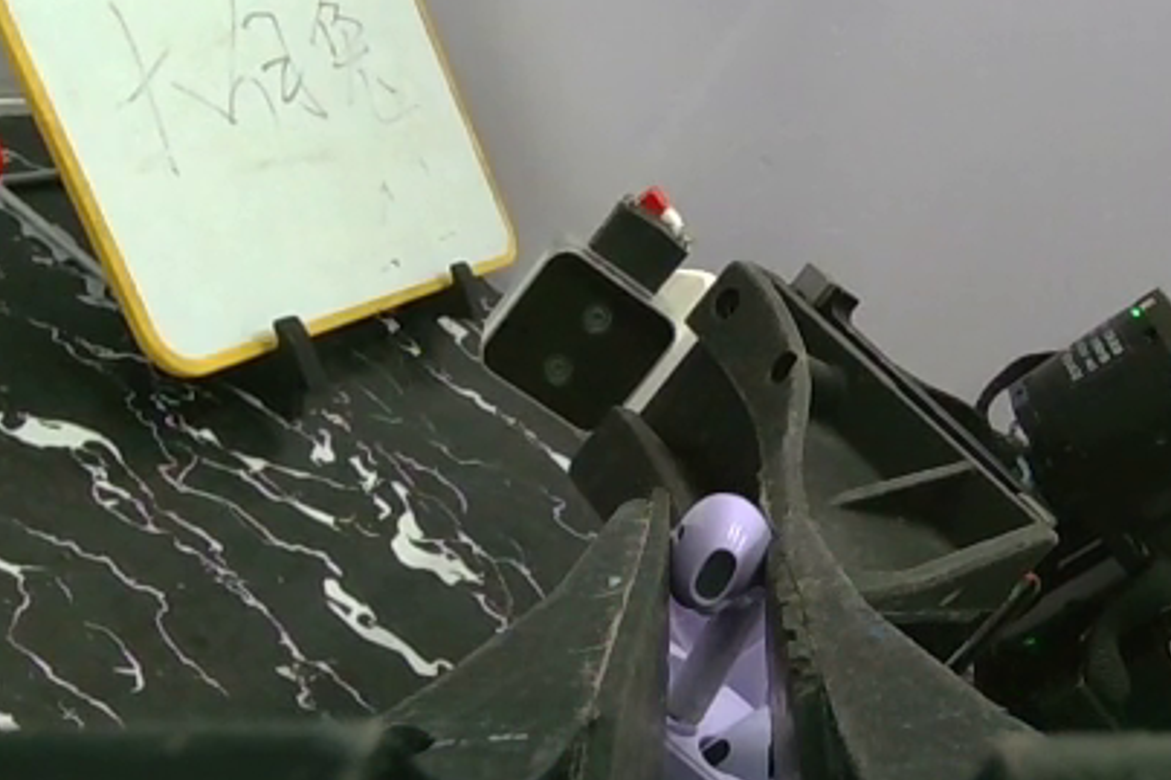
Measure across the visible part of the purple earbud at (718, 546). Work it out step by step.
True size ≈ 1.5 cm
Opposite edges: (698, 610), (735, 498)
Apparent size = √((735 − 698)² + (610 − 498)²) = 118 px
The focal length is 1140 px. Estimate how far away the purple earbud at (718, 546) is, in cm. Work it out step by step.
Depth = focal length × true size / apparent size = 1140 × 1.5 / 118 = 14.5 cm
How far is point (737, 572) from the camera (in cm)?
13.9
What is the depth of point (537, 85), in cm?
69.9
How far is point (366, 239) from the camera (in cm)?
53.8
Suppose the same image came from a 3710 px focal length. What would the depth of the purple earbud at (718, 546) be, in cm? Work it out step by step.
Depth = focal length × true size / apparent size = 3710 × 1.5 / 118 = 47.2 cm
